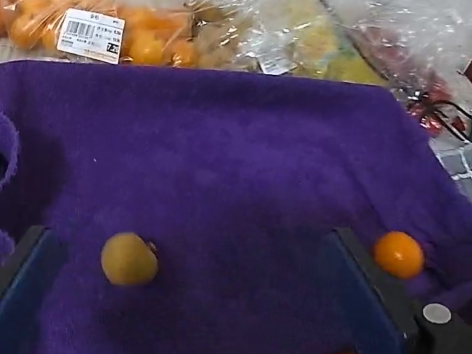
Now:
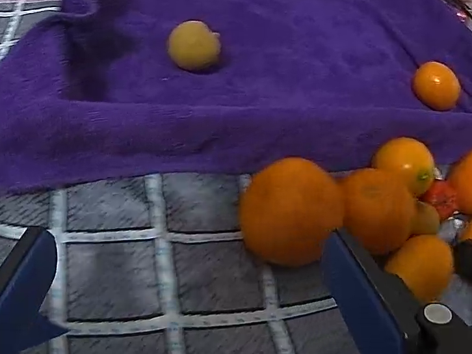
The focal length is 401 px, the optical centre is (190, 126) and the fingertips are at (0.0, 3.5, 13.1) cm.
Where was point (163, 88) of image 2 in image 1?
[96, 311]
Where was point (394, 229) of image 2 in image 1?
out of view
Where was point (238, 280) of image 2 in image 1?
out of view
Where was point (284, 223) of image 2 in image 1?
out of view
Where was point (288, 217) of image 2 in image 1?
out of view
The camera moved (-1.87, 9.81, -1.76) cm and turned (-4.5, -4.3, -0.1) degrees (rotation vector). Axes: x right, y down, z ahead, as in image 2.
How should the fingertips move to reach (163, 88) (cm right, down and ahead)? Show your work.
Match in image 1: (96, 311)
Lens distortion: too large to triangulate
Estimated depth ≈ 21.1 cm
Right of the camera = (x - centre x) × depth / focal length = (163 - 190) × 21.1 / 401 = -1.4 cm
Down from the camera = (y - centre y) × depth / focal length = (88 - 126) × 21.1 / 401 = -2.0 cm
Offset = (right, down, depth) - fingertips = (-1.4, -2.0, 21.1) - (0.0, 3.5, 13.1) = (-1.4, -5.5, 8.0) cm
Between the fingers? no
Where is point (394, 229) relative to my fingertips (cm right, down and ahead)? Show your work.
Match in image 1: out of view, so can't triangulate
Estimated depth ≈ 15.1 cm
Right of the camera ≈ 8.7 cm
Down from the camera ≈ 4.4 cm
Offset = (right, down, depth) - fingertips = (8.7, 4.4, 15.1) - (0.0, 3.5, 13.1) = (8.7, 0.9, 2.0) cm
Between the fingers? no
